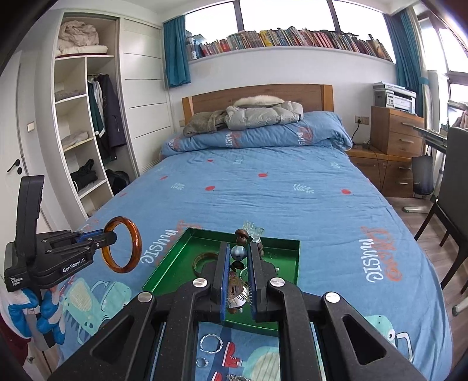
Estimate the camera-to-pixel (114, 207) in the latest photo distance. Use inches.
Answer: 29.6
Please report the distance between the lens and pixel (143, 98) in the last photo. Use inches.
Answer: 55.7
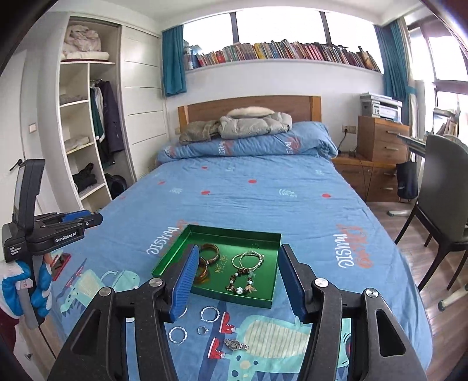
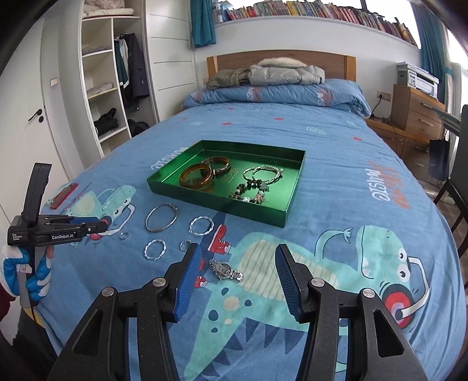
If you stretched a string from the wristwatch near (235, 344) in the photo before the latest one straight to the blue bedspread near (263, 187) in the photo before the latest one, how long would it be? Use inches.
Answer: 27.7
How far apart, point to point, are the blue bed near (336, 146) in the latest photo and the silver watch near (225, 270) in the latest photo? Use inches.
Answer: 20.3
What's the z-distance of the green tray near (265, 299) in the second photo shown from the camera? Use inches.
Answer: 13.8
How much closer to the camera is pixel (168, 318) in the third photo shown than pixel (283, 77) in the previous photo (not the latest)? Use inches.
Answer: 57.7
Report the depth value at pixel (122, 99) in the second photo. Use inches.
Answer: 48.3
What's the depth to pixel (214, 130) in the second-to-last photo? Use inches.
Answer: 57.6
